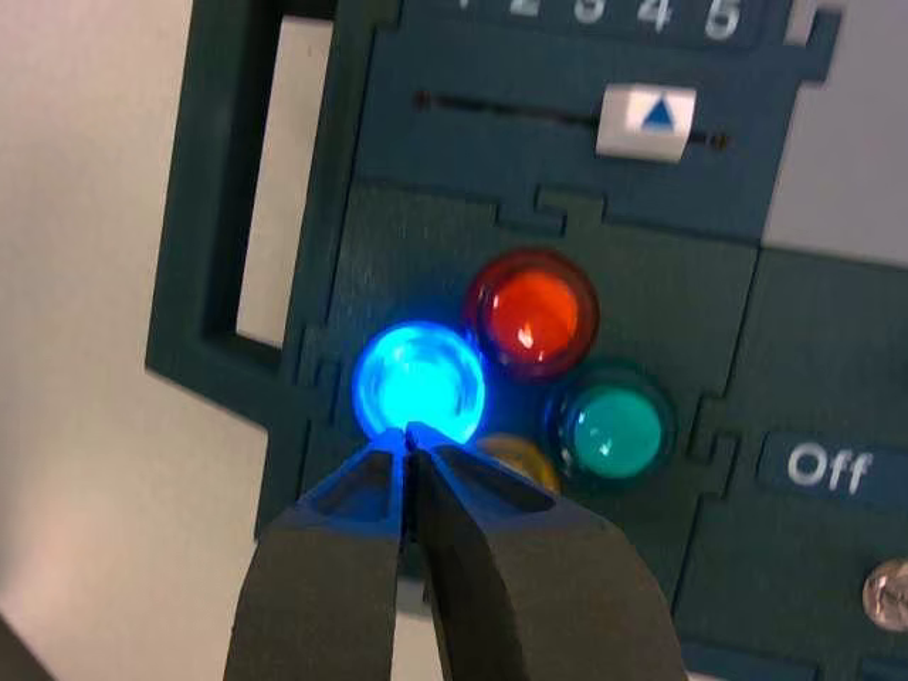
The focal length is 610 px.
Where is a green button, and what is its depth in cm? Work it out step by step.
Location: (619, 424)
Edges: (606, 478), (628, 389)
Size in pixels = sqrt((628 - 606)**2 + (478 - 389)**2) = 92 px
Physical size ~ 2.1 cm
Distance = focal length * physical size / size in pixels = 610 * 2.1 / 92 = 13.9 cm
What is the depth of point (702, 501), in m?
0.146
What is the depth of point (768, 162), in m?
0.138
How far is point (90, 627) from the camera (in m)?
0.265
